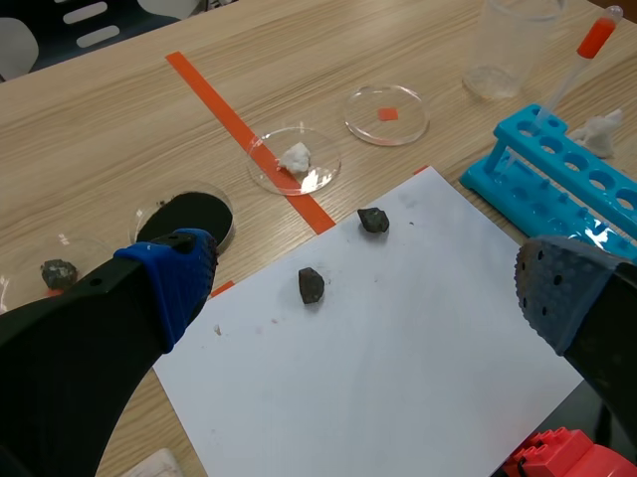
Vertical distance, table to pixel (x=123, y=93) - 0.000 m
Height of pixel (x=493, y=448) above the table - 0.000 m
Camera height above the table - 0.285 m
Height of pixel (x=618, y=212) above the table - 0.075 m
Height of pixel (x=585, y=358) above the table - 0.200 m
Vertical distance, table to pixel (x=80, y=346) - 0.216 m
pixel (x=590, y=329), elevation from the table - 0.206 m
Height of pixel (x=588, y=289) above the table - 0.212 m
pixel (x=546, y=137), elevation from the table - 0.072 m
